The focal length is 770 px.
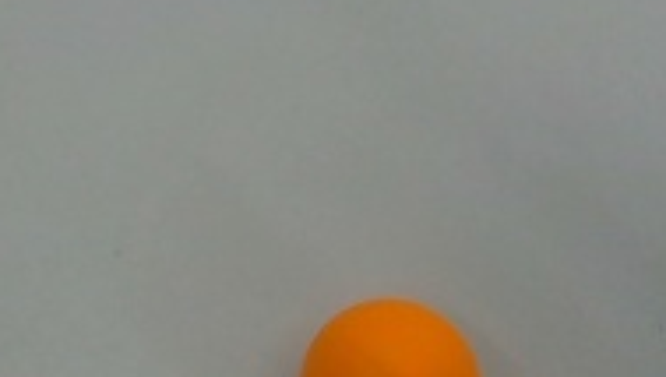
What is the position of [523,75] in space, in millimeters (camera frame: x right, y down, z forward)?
(61, -36, 255)

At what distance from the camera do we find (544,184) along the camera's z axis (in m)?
0.23

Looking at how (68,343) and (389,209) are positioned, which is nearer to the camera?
(68,343)

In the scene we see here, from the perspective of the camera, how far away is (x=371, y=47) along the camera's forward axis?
0.848 ft

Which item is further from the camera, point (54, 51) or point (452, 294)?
point (54, 51)

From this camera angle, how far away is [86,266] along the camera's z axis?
0.21 metres

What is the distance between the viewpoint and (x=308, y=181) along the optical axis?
22.6cm

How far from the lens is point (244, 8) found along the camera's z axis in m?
0.27

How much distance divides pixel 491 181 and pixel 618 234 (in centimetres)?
3.8

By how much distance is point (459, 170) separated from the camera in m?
0.23

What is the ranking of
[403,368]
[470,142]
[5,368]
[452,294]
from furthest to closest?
[470,142], [452,294], [5,368], [403,368]

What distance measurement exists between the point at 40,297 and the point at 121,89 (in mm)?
75

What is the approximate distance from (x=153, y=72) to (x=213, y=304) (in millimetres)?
86

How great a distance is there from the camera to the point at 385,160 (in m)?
0.23

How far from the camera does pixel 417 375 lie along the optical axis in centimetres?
15.8

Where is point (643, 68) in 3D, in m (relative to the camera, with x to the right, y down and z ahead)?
(0.100, -0.039, 0.260)

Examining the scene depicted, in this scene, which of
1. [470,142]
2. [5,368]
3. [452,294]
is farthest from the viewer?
[470,142]

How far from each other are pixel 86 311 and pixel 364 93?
0.11 meters

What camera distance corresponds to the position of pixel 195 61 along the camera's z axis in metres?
0.25

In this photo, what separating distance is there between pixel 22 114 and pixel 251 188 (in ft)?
0.26

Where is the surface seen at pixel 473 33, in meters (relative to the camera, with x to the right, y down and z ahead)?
(0.047, -0.052, 0.265)

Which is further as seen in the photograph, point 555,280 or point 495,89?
point 495,89

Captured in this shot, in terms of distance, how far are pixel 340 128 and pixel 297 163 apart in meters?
0.02
